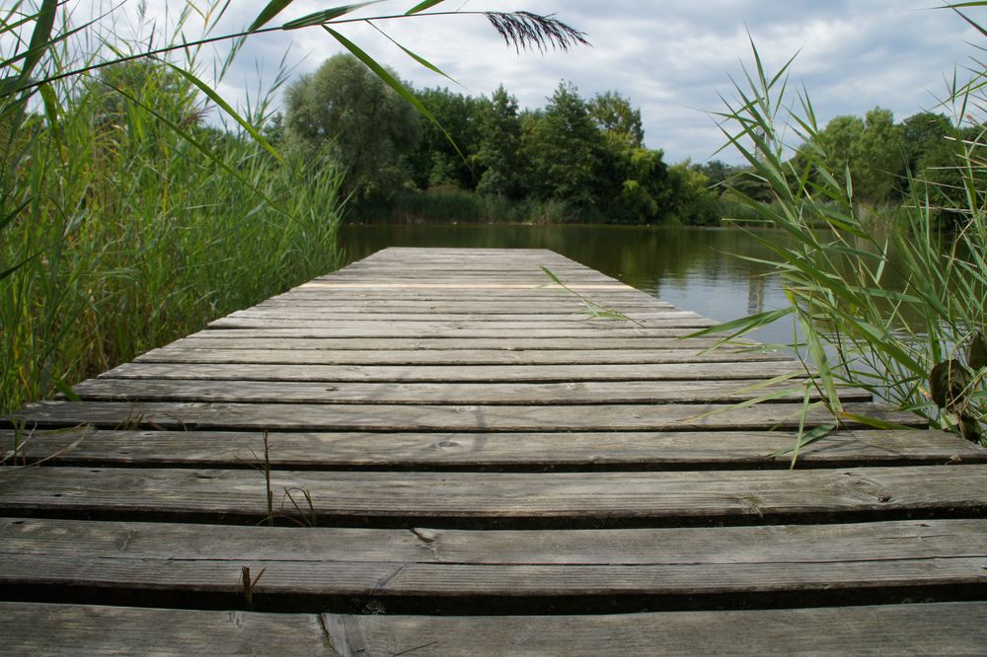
Q1. Note to self: check how much farther the point at <206, 298> is from the camera than the point at <304, 513>. In meters, please. Format: JSON
A1. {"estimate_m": 0.86}

Q2. For this photo, is the small plant on dock seen at <591, 304> or the weathered wooden plank seen at <440, 392> closer to the camera? Format: JSON
A2. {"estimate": "weathered wooden plank"}

Q3. depth from camera for the point at <844, 511>
In meters, please. Format: JSON
A3. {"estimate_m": 1.97}

Q4. How far off is the point at <26, 506> from whoever took this picture (meters)? Format: JSON
A4. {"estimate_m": 1.96}

Q5. How far from the point at <206, 298> is the small plant on dock seen at <591, 304> (meters)? Format: JSON
A5. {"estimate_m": 1.23}

